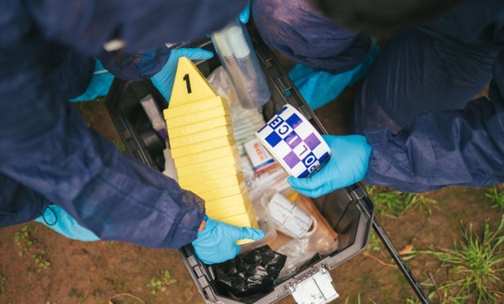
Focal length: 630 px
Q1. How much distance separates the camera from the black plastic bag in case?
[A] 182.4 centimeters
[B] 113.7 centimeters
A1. [B]

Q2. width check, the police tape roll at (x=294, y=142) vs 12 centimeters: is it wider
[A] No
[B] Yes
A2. [A]

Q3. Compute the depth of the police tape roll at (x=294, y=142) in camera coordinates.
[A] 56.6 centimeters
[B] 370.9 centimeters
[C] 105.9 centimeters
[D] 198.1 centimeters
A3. [C]

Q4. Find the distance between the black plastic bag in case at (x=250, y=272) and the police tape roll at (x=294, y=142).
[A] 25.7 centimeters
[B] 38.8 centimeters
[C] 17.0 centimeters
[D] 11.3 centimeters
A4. [A]

